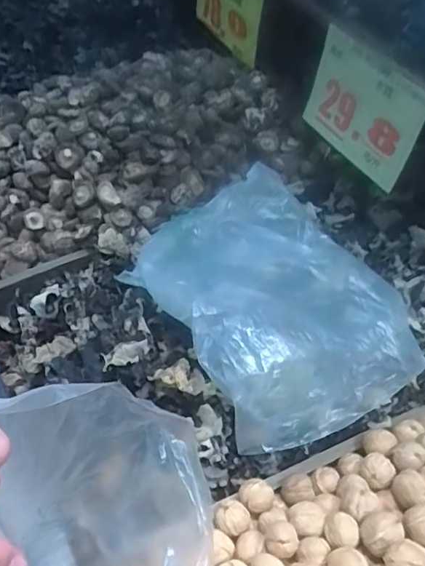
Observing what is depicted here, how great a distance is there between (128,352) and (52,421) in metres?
0.245

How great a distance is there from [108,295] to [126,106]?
33.8 cm

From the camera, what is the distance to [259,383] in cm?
53.8

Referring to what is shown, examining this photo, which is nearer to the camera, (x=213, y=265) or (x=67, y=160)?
(x=213, y=265)

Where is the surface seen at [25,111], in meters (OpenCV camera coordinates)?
(-0.304, -0.277, 0.905)

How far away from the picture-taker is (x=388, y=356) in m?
0.600

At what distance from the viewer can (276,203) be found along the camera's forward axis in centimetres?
71.9

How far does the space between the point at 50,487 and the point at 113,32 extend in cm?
100.4

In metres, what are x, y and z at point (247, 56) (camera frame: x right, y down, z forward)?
(0.064, -0.426, 1.095)

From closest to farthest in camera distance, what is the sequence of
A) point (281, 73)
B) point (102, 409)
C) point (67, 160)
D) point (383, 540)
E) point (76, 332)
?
point (102, 409), point (383, 540), point (76, 332), point (67, 160), point (281, 73)

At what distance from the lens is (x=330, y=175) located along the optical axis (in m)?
0.991

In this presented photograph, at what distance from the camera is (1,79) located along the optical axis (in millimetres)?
1057

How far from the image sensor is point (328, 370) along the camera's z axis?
56.9cm

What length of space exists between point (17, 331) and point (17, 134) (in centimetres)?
35.0

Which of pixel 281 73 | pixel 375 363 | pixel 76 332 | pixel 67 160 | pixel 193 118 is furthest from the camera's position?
pixel 281 73

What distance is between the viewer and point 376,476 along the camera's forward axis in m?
0.592

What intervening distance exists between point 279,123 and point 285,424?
0.628 m

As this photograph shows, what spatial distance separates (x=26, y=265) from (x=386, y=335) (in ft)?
1.642

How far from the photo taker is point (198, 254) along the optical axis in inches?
26.35

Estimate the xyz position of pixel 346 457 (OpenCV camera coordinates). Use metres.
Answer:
(0.152, 0.200, 0.626)

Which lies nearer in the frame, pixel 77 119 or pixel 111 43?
pixel 77 119

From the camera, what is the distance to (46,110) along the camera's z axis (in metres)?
0.891

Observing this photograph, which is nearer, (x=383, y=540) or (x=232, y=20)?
(x=383, y=540)
